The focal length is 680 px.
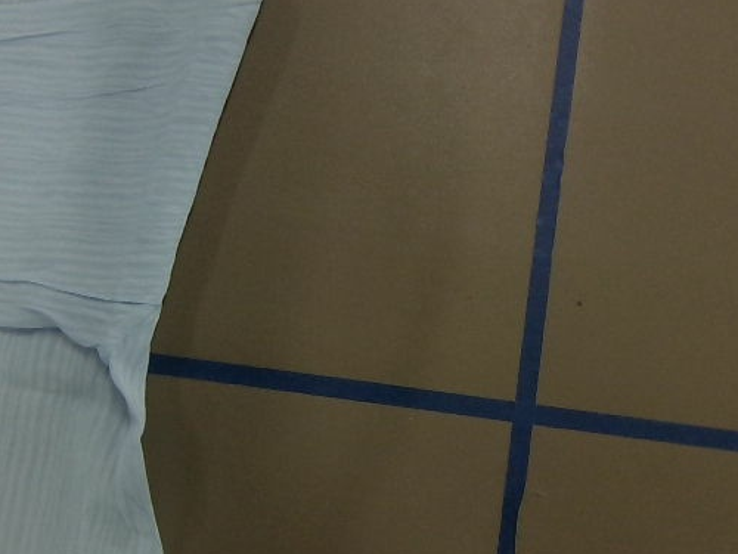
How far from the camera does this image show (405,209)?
339 mm

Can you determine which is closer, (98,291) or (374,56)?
(98,291)

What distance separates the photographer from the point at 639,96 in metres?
0.351

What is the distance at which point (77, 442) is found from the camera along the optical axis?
31.7cm

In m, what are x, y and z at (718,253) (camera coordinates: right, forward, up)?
(0.175, 0.346, 0.012)

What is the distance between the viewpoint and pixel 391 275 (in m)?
0.335

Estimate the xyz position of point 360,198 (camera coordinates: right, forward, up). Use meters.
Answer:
(-0.004, 0.338, 0.039)

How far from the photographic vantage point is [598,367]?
0.337 m

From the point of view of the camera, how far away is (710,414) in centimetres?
33.9

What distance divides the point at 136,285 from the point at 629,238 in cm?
24.3

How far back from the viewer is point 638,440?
0.335 meters

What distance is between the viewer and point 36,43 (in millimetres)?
334

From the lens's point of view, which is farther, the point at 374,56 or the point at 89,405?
the point at 374,56

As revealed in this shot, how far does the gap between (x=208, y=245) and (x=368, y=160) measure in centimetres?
8.9

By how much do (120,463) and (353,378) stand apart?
0.116 metres

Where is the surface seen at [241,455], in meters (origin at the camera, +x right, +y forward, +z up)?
(-0.061, 0.323, -0.085)

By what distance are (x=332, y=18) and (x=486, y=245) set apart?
0.139 meters

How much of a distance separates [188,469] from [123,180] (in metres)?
0.142

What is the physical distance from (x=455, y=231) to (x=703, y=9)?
176 mm

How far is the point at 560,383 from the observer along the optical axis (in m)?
0.335
